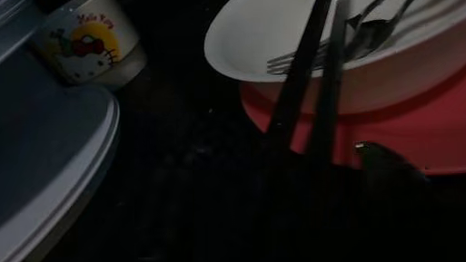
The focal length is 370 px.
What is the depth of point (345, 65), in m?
0.126
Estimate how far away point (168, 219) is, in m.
0.078
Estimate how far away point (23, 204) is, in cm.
23.5
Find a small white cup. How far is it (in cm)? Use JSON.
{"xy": [88, 35], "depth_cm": 31.8}
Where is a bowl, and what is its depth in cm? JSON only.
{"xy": [447, 26], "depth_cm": 12.0}
